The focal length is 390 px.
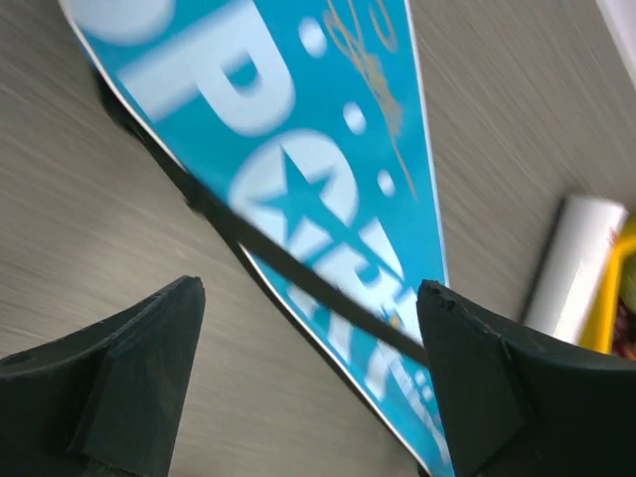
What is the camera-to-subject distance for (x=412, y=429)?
40.3cm

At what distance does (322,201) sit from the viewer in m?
0.31

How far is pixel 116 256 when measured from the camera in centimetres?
28.4

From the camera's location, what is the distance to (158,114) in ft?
0.80

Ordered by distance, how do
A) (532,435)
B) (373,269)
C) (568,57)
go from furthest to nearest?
(568,57) > (373,269) > (532,435)

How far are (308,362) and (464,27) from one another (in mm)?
363

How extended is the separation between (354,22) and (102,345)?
0.30m

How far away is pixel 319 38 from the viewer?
0.29 metres

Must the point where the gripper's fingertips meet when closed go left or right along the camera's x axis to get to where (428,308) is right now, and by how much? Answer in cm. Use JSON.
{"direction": "right", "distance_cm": 4.1}

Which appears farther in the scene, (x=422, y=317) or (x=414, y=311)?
(x=414, y=311)

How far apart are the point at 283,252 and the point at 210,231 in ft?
0.20

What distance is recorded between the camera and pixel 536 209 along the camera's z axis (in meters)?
0.50

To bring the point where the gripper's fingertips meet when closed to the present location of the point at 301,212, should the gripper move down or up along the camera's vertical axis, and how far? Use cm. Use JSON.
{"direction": "up", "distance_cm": 4.0}

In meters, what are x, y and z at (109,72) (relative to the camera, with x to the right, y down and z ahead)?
(-0.125, -0.101, 0.231)

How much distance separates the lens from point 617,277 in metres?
0.52

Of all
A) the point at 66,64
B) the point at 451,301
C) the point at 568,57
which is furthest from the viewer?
the point at 568,57

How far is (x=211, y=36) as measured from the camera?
251 mm

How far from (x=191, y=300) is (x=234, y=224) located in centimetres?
15.1

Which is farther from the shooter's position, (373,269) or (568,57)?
(568,57)

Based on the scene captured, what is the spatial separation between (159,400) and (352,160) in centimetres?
24.5

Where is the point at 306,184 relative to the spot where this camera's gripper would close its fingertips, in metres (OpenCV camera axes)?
(-0.006, -0.061, 0.149)

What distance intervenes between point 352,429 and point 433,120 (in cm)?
34.7

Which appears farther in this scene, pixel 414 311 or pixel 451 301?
pixel 414 311

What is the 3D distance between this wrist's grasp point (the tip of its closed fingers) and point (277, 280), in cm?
16.2

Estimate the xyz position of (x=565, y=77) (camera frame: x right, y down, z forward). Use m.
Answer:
(0.297, -0.197, 0.465)

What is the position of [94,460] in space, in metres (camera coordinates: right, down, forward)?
(-0.045, 0.044, 0.077)

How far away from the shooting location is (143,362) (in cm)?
9.7
